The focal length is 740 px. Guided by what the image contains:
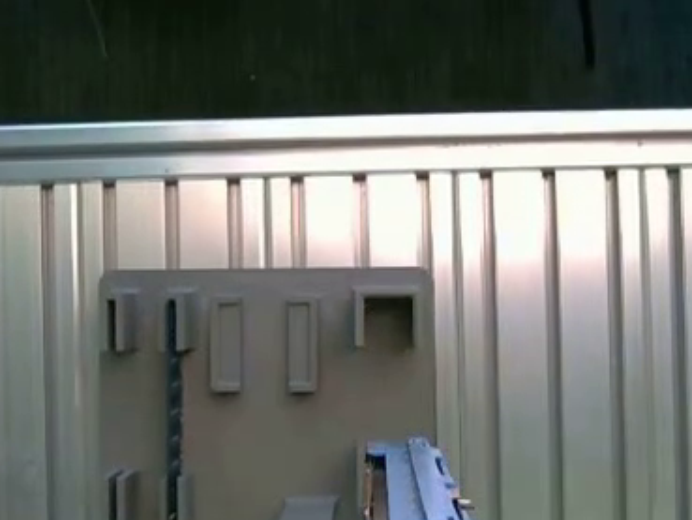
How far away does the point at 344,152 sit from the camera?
0.473 metres

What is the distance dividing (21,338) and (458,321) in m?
0.275

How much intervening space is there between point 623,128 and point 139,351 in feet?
1.088

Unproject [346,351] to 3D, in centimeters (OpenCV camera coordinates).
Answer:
(0.0, 5.6, 45.2)

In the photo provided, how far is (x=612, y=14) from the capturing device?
51.01 inches

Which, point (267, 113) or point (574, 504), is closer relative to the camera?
point (574, 504)

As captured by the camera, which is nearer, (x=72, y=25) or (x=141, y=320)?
(x=141, y=320)

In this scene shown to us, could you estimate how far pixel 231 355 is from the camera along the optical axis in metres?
0.450

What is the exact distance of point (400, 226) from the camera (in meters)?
0.467

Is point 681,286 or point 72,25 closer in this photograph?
point 681,286

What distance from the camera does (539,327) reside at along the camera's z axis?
460 mm

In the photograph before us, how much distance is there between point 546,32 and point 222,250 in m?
1.002

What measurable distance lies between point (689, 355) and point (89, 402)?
37.9 centimetres

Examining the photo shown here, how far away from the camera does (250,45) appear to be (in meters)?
1.305

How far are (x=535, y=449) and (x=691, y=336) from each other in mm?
121

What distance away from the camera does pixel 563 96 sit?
4.210 ft

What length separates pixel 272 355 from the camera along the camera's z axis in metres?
0.452

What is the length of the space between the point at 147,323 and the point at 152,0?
1012 millimetres

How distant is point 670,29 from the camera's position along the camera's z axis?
1.292 metres

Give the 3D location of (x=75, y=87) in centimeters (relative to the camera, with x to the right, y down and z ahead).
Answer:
(-46.5, -29.6, 131.5)

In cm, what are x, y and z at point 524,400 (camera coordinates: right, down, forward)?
(11.2, 8.8, 45.7)
